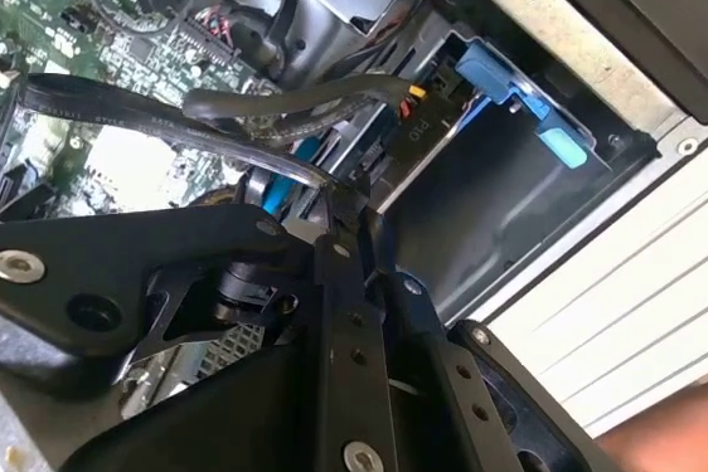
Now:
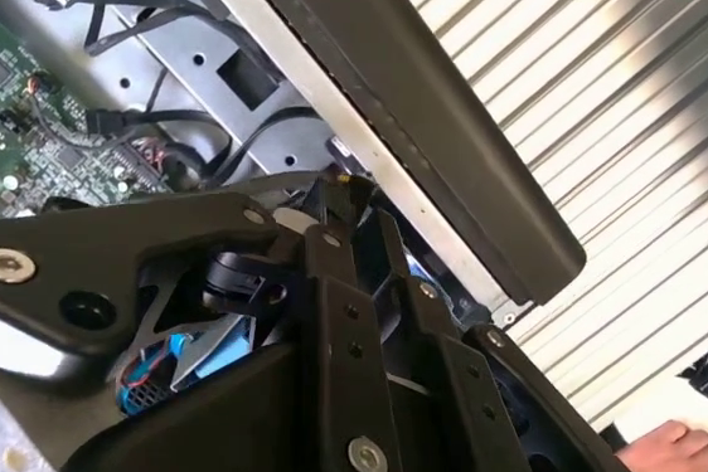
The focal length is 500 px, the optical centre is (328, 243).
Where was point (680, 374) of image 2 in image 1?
out of view
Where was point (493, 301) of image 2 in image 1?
[659, 123]
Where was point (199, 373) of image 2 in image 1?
hidden
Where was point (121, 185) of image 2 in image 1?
[194, 70]
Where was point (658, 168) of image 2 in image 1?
out of view
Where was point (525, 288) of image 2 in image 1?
out of view
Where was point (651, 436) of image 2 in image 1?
out of view
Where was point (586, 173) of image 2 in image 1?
out of view
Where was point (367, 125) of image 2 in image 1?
out of view
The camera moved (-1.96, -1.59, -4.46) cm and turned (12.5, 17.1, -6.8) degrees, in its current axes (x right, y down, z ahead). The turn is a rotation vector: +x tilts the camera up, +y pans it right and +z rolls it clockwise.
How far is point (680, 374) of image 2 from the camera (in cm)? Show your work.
Match in image 1: out of view, so can't triangulate
Depth by eye ≈ 54.1 cm
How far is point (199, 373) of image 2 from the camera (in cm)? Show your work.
Match in image 1: hidden, so can't triangulate
Depth by eye ≈ 21.1 cm
